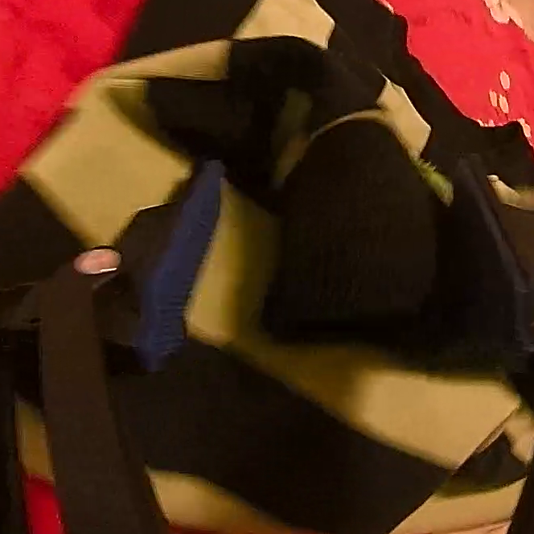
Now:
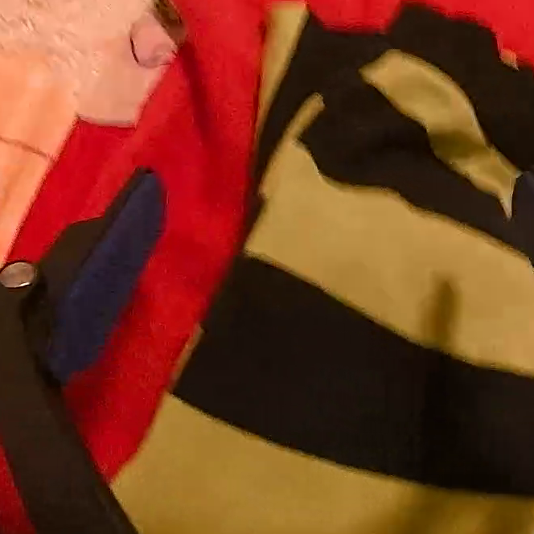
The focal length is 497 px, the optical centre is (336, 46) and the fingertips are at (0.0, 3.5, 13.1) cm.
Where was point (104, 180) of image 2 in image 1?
out of view
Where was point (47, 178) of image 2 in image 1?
out of view
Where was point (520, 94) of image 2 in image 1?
[387, 42]
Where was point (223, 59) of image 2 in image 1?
out of view
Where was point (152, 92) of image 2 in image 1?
out of view
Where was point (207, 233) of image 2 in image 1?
[88, 31]
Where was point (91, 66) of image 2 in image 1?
out of view
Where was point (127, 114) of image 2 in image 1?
out of view
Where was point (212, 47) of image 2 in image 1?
out of view
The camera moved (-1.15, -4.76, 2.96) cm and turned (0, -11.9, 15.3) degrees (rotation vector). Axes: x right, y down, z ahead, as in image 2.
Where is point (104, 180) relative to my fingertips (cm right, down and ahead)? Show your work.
Match in image 1: out of view, so can't triangulate
Depth by eye ≈ 14.2 cm
Right of the camera ≈ -7.4 cm
Down from the camera ≈ 4.3 cm
From the fingertips = (right, down, depth) - fingertips = (-7.4, 4.3, 14.2) - (0.0, 3.5, 13.1) = (-7.4, 0.8, 1.1) cm
Between the fingers? no
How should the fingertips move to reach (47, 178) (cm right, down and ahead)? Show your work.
Match in image 1: out of view, so can't triangulate
Depth by eye ≈ 14.0 cm
Right of the camera ≈ -9.5 cm
Down from the camera ≈ 4.4 cm
From the fingertips = (right, down, depth) - fingertips = (-9.5, 4.4, 14.0) - (0.0, 3.5, 13.1) = (-9.5, 0.9, 0.9) cm
Between the fingers? no
